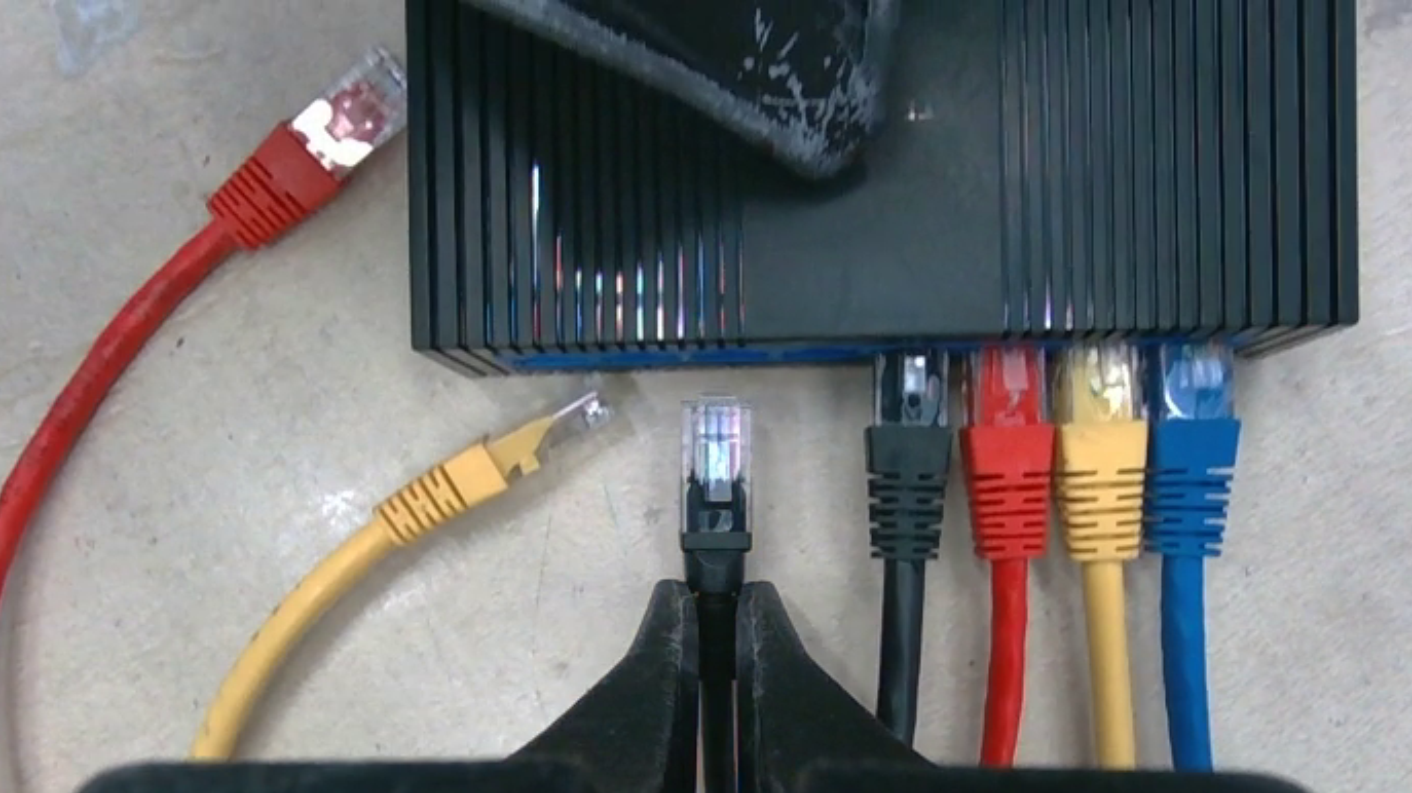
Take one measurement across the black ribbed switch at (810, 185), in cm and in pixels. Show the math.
Physical span: about 13.7 cm
Edges: (410, 185), (1355, 185)
Span in the image = 1355 - 410 = 945 px
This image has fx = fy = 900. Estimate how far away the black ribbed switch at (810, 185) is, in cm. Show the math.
Distance from the camera = focal length * physical span / span in the image = 900 * 13.7 / 945 = 13.0 cm
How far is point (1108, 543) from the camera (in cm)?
13.9
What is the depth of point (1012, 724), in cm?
14.8
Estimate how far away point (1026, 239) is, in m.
0.13
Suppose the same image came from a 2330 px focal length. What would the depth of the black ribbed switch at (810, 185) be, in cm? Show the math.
Distance from the camera = focal length * physical span / span in the image = 2330 * 13.7 / 945 = 33.8 cm
